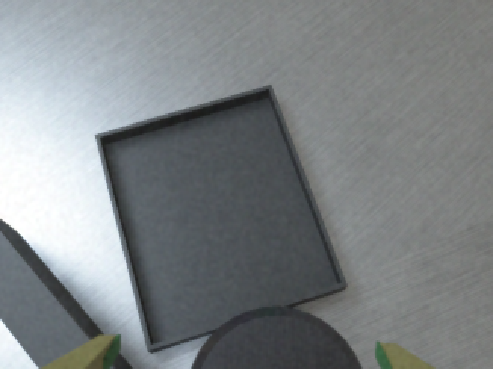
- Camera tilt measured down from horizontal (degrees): 70
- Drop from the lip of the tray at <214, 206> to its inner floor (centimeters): 1.2
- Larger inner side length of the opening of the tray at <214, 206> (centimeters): 12.6
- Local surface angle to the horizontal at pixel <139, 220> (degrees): 0
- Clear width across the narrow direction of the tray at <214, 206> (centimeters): 10.8
